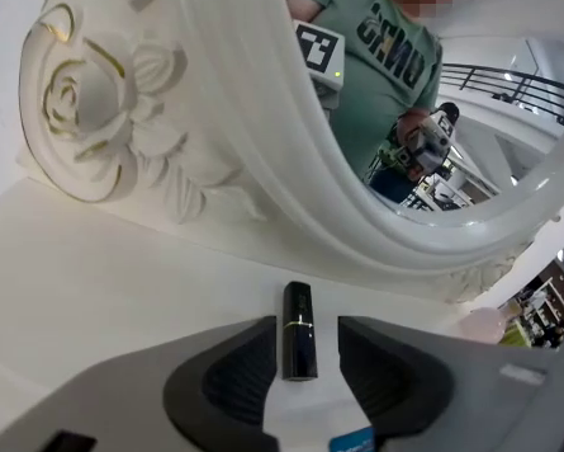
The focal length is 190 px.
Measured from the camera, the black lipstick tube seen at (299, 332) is 12.7 centimeters away.
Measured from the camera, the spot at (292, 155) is 9.6 centimeters away.
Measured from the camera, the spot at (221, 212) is 13.8 centimeters away.
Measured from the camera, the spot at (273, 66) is 6.9 centimeters away.
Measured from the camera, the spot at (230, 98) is 7.9 centimeters away.
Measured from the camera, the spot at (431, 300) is 25.6 centimeters away.
